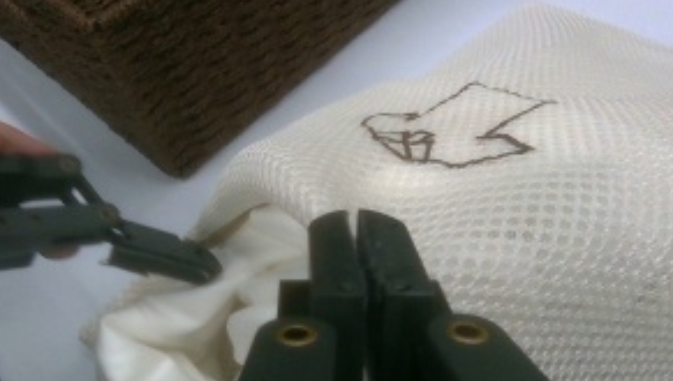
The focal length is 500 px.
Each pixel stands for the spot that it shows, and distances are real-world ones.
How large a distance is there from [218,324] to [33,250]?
7.4 cm

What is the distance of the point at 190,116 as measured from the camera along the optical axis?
28.3cm

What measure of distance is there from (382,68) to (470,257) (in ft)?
0.787

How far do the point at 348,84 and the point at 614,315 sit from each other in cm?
24.0

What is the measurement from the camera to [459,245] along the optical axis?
0.458ft

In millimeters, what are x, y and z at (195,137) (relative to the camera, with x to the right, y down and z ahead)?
(-83, -31, 293)

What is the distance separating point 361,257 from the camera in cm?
9.2

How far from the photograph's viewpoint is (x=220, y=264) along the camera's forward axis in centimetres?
20.0

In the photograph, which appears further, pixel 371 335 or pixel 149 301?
pixel 149 301

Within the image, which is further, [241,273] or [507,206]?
[241,273]

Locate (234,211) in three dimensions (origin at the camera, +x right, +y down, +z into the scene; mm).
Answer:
(-38, 8, 185)

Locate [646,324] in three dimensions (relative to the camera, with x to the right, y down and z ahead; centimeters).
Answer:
(9.0, 3.9, 14.9)

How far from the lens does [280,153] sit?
17.1 centimetres

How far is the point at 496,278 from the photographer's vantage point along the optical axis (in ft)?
0.433

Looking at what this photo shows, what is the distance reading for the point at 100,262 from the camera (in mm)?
284

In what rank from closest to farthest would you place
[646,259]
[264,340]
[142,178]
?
[264,340] → [646,259] → [142,178]

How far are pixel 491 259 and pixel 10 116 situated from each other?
363 mm

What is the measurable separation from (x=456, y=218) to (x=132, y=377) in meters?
0.130

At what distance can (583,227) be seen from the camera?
150mm

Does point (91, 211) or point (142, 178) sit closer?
point (91, 211)

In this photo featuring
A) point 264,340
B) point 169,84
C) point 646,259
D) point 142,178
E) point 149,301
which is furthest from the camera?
point 142,178

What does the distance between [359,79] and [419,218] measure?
211 mm

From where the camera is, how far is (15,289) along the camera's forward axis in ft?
0.910
